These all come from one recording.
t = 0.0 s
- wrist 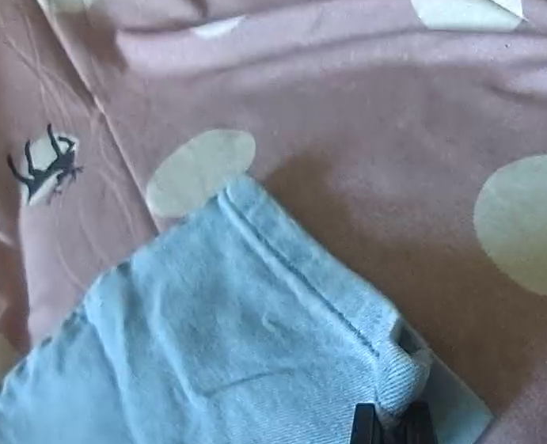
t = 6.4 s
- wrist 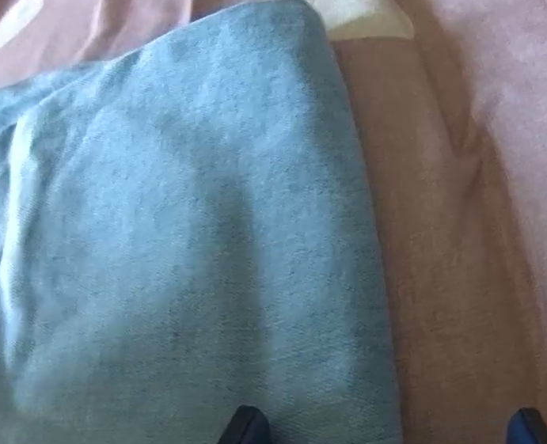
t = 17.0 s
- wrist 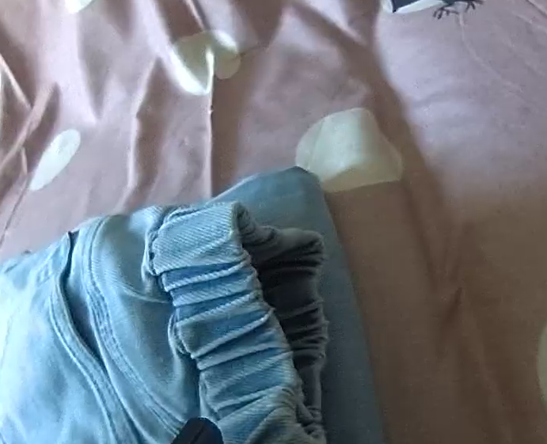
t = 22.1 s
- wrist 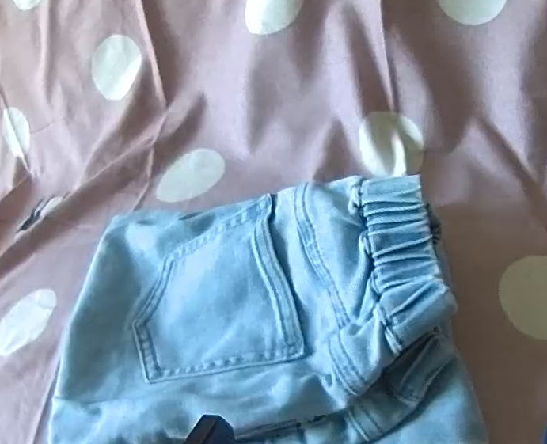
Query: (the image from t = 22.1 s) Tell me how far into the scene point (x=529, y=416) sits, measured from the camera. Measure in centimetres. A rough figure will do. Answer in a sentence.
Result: The distance between the lens and point (x=529, y=416) is 21 cm.
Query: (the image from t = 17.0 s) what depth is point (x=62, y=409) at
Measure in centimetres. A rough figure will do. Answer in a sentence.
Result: Point (x=62, y=409) lies at roughly 18 cm from the camera.
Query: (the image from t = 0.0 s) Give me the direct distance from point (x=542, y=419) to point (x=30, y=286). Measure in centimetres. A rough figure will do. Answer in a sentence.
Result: The distance from point (x=542, y=419) to point (x=30, y=286) is 30 cm.
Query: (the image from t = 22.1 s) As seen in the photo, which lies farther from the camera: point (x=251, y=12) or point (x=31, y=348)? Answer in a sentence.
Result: Between point (x=251, y=12) and point (x=31, y=348), the more distant from the lens is point (x=251, y=12).
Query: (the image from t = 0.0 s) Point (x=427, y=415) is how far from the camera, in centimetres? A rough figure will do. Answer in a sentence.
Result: The camera sees point (x=427, y=415) at a depth of 11 cm.
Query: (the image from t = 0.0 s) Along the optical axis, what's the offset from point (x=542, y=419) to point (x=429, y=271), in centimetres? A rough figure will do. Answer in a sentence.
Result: Subtracting the depth of point (x=542, y=419) from that of point (x=429, y=271) gives 5 cm.
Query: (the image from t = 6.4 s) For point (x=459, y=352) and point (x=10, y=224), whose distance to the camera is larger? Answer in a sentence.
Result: Comparing how far point (x=459, y=352) and point (x=10, y=224) are from the camera, the farther is point (x=10, y=224).
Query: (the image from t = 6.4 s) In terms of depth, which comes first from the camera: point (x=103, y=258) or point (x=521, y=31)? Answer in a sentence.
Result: Weighing point (x=103, y=258) against point (x=521, y=31) for camera distance, the nearer is point (x=103, y=258).
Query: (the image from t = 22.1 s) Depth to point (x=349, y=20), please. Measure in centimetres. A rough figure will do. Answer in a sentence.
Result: Point (x=349, y=20) appears at a camera distance of 41 cm.
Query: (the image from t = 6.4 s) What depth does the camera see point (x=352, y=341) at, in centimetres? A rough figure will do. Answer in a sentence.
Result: The distance from the camera to point (x=352, y=341) comes out to 12 cm.
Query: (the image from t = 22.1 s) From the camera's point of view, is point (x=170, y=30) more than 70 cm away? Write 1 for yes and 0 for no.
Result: 0
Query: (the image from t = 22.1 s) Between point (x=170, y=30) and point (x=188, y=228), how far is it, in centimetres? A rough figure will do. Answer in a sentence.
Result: Between point (x=188, y=228) and point (x=170, y=30), the distance is 27 cm.
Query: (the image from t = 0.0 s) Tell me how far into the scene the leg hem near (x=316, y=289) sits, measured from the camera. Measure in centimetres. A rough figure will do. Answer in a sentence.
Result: The z-distance from the camera to the leg hem near (x=316, y=289) is 17 cm.
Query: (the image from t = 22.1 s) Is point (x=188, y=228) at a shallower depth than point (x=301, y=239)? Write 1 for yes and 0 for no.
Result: 0
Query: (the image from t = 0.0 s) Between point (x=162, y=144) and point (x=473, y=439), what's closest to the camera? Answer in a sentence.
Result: Point (x=162, y=144) and point (x=473, y=439) differ in depth, and the closer of them is point (x=473, y=439).
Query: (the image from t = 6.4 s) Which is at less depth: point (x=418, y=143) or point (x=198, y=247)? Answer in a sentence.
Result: Point (x=418, y=143) and point (x=198, y=247) differ in depth, and the closer of them is point (x=198, y=247).
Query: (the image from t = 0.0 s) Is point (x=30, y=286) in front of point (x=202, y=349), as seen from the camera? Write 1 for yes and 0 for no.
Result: 0
